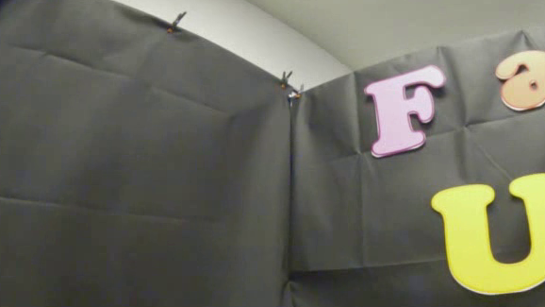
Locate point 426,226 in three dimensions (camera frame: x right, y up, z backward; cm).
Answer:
(41.7, -21.9, -71.7)

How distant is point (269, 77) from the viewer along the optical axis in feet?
4.594

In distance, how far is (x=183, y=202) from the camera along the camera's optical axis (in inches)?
33.38

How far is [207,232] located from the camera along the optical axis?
86.1 centimetres

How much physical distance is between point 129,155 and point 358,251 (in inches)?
29.59

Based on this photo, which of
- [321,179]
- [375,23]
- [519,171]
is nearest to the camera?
[519,171]

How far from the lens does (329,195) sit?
3.390 ft

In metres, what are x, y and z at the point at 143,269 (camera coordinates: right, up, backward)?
(-0.353, -0.304, -0.677)

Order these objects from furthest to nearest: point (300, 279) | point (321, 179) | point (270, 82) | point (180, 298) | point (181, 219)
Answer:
point (270, 82)
point (321, 179)
point (300, 279)
point (181, 219)
point (180, 298)

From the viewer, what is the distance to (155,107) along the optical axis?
0.897m

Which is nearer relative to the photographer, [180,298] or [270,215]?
[180,298]

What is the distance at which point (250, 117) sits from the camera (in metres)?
1.204

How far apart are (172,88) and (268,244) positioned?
0.688 metres

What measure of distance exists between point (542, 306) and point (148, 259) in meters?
0.996

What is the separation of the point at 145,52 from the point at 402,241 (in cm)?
108.0

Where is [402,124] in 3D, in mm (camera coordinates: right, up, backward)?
(424, 124, -941)

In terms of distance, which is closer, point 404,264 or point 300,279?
point 404,264

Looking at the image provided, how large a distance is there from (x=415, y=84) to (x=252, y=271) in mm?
922

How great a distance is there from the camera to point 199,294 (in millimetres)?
743

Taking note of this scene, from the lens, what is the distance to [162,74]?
0.958 metres

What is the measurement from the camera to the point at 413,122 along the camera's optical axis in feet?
2.999

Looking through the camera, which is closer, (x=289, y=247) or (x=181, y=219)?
(x=181, y=219)

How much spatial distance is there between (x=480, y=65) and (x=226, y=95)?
91.8cm
